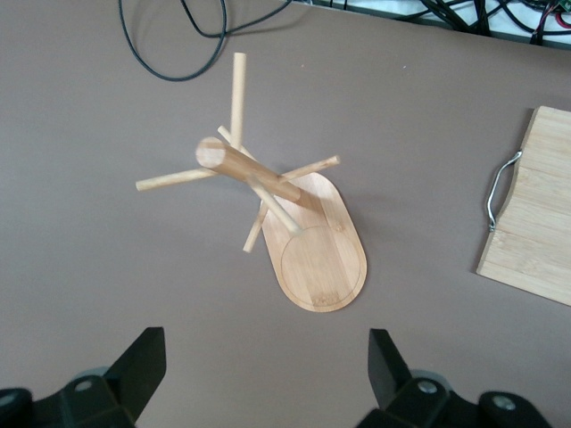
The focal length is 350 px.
[INFO] nearer of the spot at (x=205, y=148) and the spot at (x=402, y=151): the spot at (x=205, y=148)
[INFO] distant one of the spot at (x=4, y=155), the spot at (x=241, y=328): the spot at (x=4, y=155)
[INFO] Distance (the spot at (x=241, y=328), the spot at (x=205, y=148)): 37.1 centimetres
[INFO] lens-to-spot at (x=334, y=110) distance: 53.3 centimetres
[INFO] sensor-to-spot at (x=359, y=183) distance: 52.0 centimetres
[INFO] the spot at (x=252, y=86) depth (from camera): 56.6 centimetres
[INFO] line length the spot at (x=402, y=151) to the spot at (x=334, y=110): 12.2 centimetres
